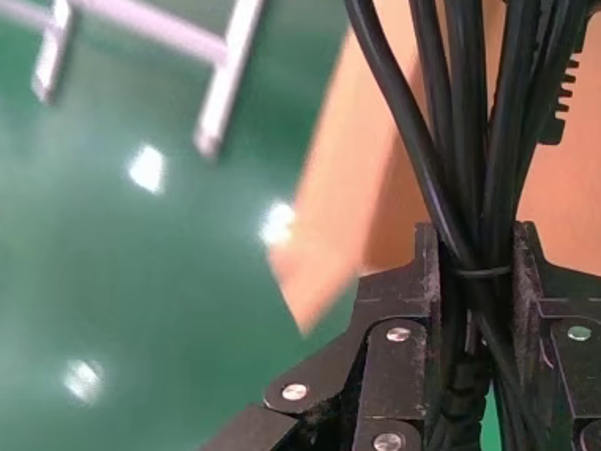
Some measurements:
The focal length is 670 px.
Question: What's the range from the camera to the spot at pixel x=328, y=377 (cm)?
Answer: 11.0 cm

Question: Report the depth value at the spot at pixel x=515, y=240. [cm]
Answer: 14.7 cm

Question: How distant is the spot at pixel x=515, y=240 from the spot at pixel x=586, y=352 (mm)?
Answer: 44 mm

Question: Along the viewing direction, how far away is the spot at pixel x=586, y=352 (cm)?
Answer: 10.7 cm

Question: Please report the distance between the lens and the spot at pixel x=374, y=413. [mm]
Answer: 98 mm

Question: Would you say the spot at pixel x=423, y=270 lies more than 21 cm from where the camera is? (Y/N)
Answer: N

